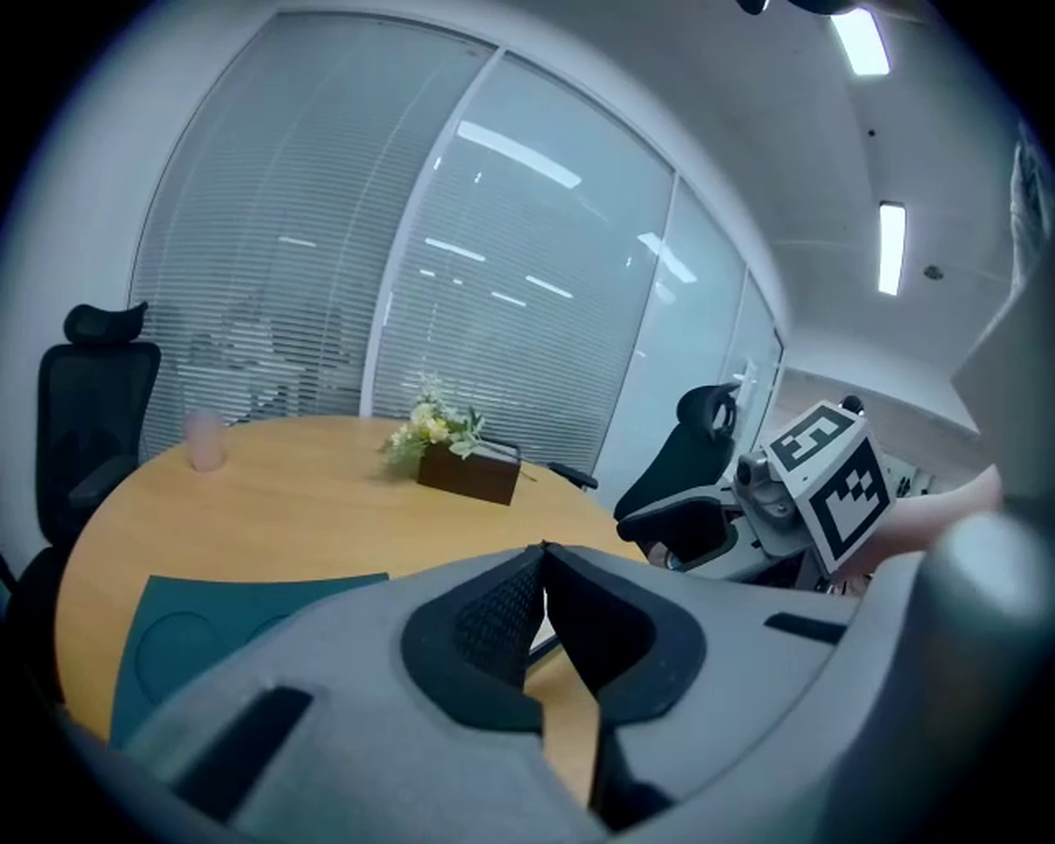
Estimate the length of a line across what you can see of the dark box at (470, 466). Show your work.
True size ≈ 18.6 cm
Edge pixels: (424, 456), (516, 477)
Size in pixels = √((516 − 424)² + (477 − 456)²) = 94 px
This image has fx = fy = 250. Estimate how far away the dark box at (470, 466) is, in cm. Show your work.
Distance from the camera = focal length × true size ÷ size in pixels = 250 × 18.6 ÷ 94 = 49.5 cm
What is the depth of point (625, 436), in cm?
133.9
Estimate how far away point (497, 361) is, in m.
0.901
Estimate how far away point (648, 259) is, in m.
1.045
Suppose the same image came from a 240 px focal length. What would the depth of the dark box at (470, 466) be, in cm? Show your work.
Distance from the camera = focal length × true size ÷ size in pixels = 240 × 18.6 ÷ 94 = 47.5 cm
